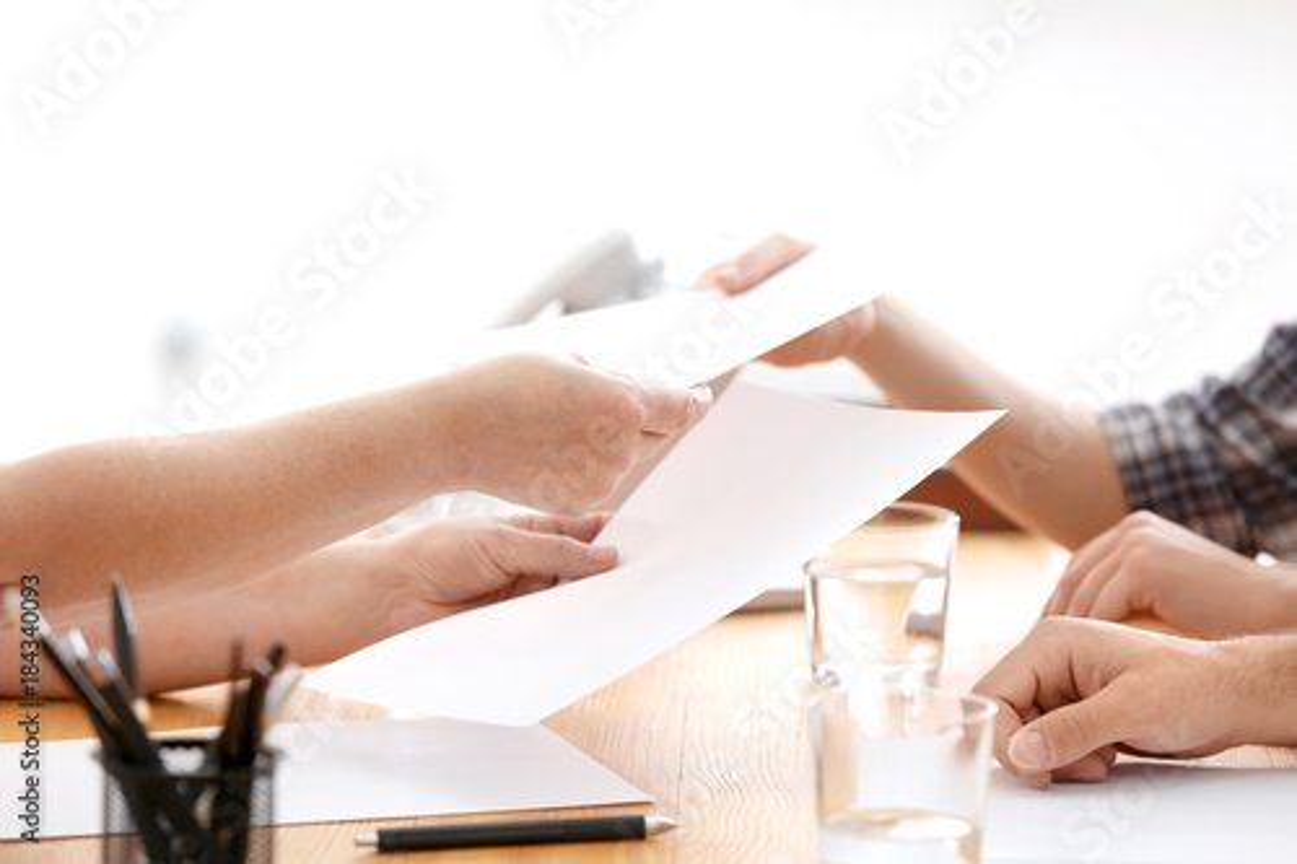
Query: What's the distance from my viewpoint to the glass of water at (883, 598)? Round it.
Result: 127 centimeters
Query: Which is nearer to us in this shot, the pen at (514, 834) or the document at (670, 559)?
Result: the pen
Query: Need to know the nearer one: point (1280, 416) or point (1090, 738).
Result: point (1090, 738)
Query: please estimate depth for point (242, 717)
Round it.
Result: 94 centimeters
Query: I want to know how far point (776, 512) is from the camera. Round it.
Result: 128 centimeters
